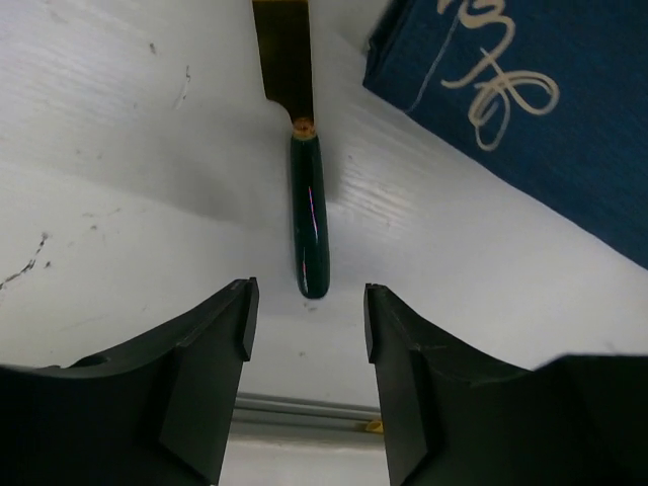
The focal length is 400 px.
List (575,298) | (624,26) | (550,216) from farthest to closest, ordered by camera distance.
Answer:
1. (575,298)
2. (550,216)
3. (624,26)

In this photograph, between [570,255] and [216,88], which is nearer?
[216,88]

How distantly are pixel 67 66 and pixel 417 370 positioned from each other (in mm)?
128

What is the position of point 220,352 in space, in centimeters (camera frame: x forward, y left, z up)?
(10.9, 2.9, -2.9)

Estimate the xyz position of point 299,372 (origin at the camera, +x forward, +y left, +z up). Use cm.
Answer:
(24.1, 1.5, -7.6)

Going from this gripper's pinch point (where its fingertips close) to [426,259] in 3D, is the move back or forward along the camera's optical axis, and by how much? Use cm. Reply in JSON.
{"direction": "forward", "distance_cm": 4.5}

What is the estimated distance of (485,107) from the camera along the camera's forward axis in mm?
138

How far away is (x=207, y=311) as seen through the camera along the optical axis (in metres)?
0.111

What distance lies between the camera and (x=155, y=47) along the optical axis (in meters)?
0.117

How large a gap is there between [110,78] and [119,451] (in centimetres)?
10.7

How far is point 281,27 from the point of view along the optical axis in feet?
0.384

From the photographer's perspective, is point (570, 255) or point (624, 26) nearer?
point (624, 26)

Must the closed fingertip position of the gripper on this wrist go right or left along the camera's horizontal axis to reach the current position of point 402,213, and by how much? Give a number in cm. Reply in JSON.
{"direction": "right", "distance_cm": 4.0}

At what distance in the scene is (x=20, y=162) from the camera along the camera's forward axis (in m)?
0.132

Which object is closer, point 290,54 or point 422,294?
point 290,54

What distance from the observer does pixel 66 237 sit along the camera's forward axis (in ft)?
0.503

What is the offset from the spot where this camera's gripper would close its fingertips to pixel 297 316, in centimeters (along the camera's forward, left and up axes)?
(5.7, 0.8, -1.9)

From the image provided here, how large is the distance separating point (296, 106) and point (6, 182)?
103 mm

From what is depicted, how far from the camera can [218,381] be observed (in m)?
0.108

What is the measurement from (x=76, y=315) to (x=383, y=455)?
0.260 meters

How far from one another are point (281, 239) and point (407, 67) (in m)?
0.085

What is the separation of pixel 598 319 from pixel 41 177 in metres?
0.312

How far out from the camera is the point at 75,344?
0.634 feet

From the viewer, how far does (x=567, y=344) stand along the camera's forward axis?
27.3 cm

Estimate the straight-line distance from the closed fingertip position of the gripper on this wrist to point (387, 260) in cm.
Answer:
5.5

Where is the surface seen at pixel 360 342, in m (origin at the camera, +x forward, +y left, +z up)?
(0.231, -0.021, -0.056)

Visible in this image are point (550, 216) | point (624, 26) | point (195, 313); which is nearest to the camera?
point (195, 313)
